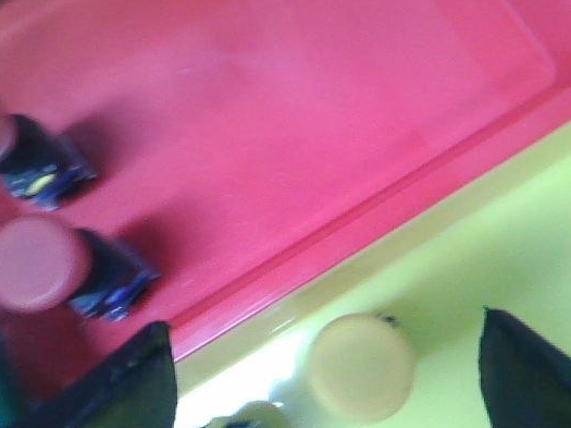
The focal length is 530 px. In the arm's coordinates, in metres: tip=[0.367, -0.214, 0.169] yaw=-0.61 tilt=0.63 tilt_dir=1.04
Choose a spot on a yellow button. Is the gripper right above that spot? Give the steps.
Yellow button: at (362, 356)
Going straight down, the gripper lands at: (346, 358)
Gap right in the picture: about 0.006 m
Gap up in the picture: about 0.000 m
Picture right, in the arm's axes = (cos(yaw), sin(yaw)) = (cos(-0.61), sin(-0.61)) = (0.820, -0.573)
Picture up, in the arm's axes = (-sin(yaw), cos(yaw)) = (0.573, 0.820)
Move = gap right * picture right + gap up * picture up = 0.006 * (0.820, -0.573) + 0.000 * (0.573, 0.820) = (0.005, -0.003) m
Target = tip + move = (0.367, -0.214) + (0.005, -0.003) = (0.372, -0.217) m
Distance to move = sqrt(0.005^2 + (-0.003)^2) = 0.006 m
Lined up (within 0.02 m)? 0.006 < 0.02, so yes
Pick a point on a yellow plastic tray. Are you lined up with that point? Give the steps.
Yellow plastic tray: at (558, 240)
Going straight down, the gripper lands at: (346, 358)
Gap right in the picture: about 0.101 m
Gap up in the picture: about 0.054 m
Picture right, in the arm's axes = (cos(yaw), sin(yaw)) = (cos(-0.61), sin(-0.61)) = (0.820, -0.573)
Picture up, in the arm's axes = (-sin(yaw), cos(yaw)) = (0.573, 0.820)
Move = gap right * picture right + gap up * picture up = 0.101 * (0.820, -0.573) + 0.054 * (0.573, 0.820) = (0.114, -0.014) m
Target = tip + move = (0.367, -0.214) + (0.114, -0.014) = (0.481, -0.228) m
Distance to move = sqrt(0.114^2 + (-0.014)^2) = 0.115 m
Lined up (within 0.02 m)? 0.115 >= 0.02, so no
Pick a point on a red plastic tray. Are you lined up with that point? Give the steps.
Red plastic tray: at (268, 113)
Going straight down, the gripper lands at: (346, 358)
Gap right in the picture: about -0.041 m
Gap up in the picture: about 0.128 m
Picture right, in the arm's axes = (cos(yaw), sin(yaw)) = (cos(-0.61), sin(-0.61)) = (0.820, -0.573)
Picture up, in the arm's axes = (-sin(yaw), cos(yaw)) = (0.573, 0.820)
Move = gap right * picture right + gap up * picture up = -0.041 * (0.820, -0.573) + 0.128 * (0.573, 0.820) = (0.040, 0.128) m
Target = tip + move = (0.367, -0.214) + (0.040, 0.128) = (0.407, -0.086) m
Distance to move = sqrt(0.040^2 + 0.128^2) = 0.134 m
Lined up (within 0.02 m)? 0.134 >= 0.02, so no
